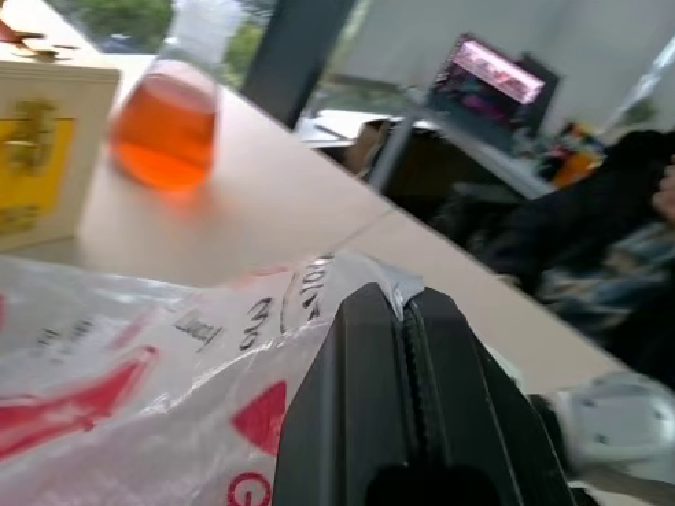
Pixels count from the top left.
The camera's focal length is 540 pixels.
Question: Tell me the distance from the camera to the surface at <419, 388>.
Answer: In camera coordinates, the surface at <419, 388> has a depth of 6.8 cm.

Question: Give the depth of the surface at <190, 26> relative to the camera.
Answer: Measured from the camera, the surface at <190, 26> is 36.9 cm away.

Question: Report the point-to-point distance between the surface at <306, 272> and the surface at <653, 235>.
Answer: distance from the surface at <306, 272> to the surface at <653, 235> is roughly 113.6 cm

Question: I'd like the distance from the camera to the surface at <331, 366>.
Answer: Relative to the camera, the surface at <331, 366> sits at a depth of 7.1 cm.

